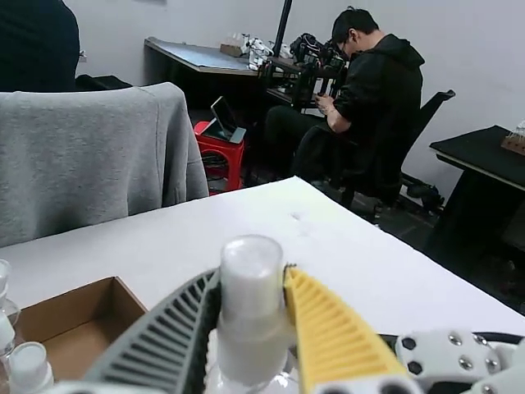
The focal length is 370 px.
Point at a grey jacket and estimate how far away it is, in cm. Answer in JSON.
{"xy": [92, 158], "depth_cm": 52.4}
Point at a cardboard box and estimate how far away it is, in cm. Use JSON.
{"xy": [77, 323], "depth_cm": 39.3}
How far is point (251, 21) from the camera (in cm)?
280.2
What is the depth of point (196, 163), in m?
0.71
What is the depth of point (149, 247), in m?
0.55
